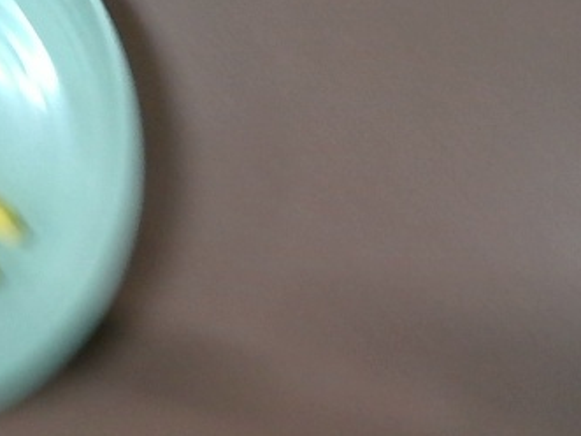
The z-distance from the camera to the point at x=213, y=285 is 25.4 cm.
The estimated distance from the point at x=86, y=259 to the point at x=411, y=259 is 11.7 cm.
Along the camera's viewing axis, the point at x=86, y=259 is 23.8 cm out.
